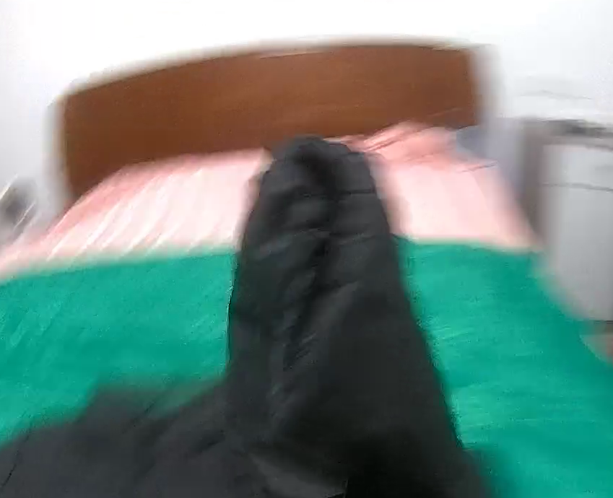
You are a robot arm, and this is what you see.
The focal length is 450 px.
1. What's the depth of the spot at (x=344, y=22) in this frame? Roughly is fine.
Approximately 1.61 meters.
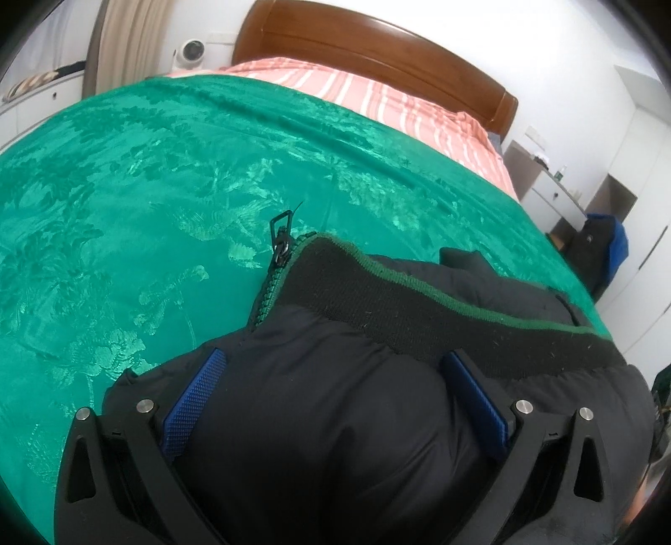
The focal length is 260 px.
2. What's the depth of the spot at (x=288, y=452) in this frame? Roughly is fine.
Approximately 0.07 meters.
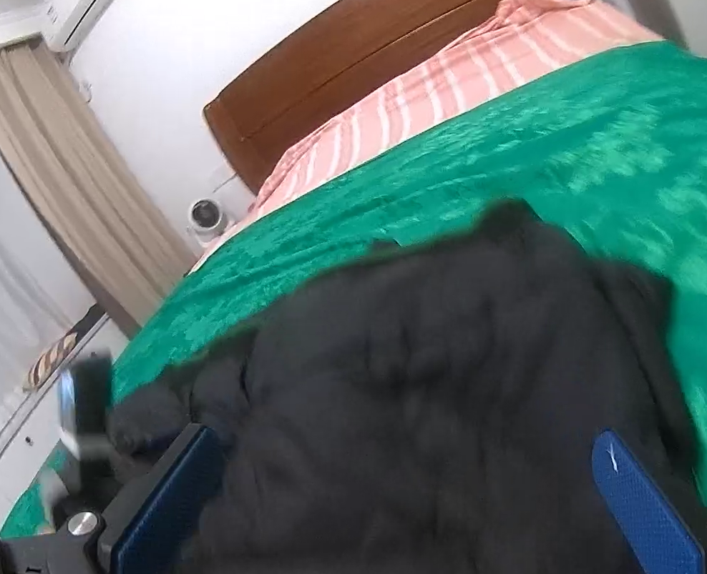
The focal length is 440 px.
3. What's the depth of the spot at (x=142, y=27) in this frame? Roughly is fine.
Approximately 1.88 meters.
